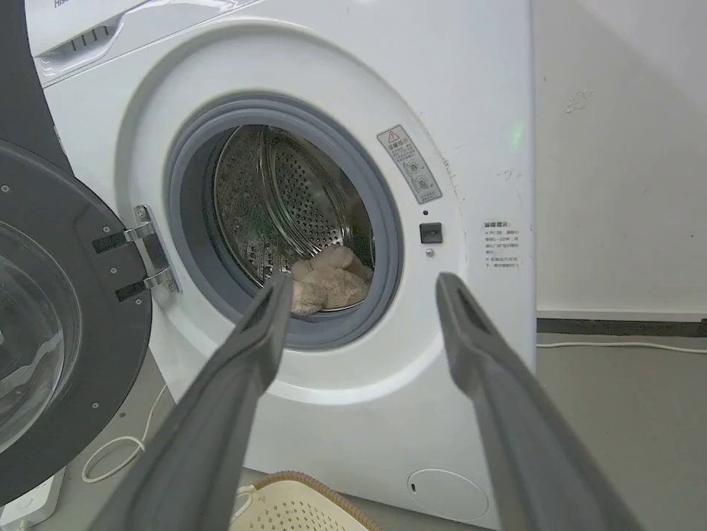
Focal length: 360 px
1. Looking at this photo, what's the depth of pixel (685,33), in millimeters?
588 millimeters or so.
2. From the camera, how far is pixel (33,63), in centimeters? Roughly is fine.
Close to 47 centimeters.
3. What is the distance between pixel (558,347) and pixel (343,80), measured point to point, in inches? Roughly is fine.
Around 32 inches.
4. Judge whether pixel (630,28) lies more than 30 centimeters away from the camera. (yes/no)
yes
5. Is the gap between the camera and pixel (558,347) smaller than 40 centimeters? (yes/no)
no
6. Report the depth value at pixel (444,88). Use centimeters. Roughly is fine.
30 centimeters, roughly.
